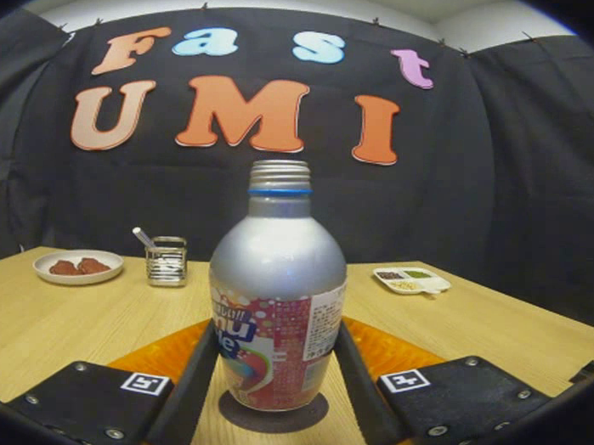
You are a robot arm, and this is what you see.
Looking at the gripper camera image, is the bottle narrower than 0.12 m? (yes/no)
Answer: Yes.
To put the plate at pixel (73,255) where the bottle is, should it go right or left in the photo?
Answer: Right.
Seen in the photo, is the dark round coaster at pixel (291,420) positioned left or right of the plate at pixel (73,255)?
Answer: Right.
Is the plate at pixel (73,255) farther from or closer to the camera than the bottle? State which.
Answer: Farther.
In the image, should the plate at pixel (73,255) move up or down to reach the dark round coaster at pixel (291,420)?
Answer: Down.
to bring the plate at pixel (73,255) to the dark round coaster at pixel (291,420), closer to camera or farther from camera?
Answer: Closer.
